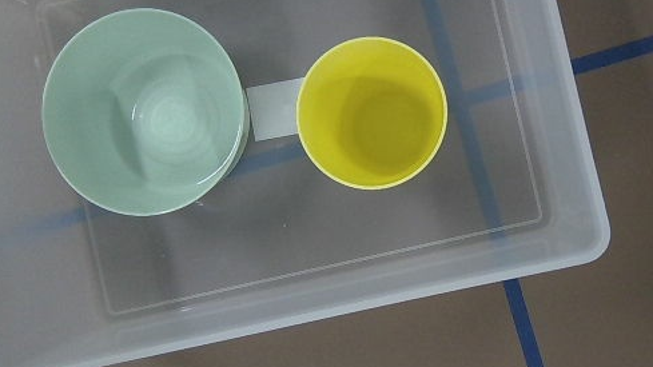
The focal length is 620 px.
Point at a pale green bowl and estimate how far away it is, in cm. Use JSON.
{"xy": [144, 104], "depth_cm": 40.2}
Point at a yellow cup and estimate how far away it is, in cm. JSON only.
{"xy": [373, 114], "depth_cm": 39.2}
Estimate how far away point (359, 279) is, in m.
0.37
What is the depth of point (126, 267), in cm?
40.4
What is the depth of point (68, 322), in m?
0.38
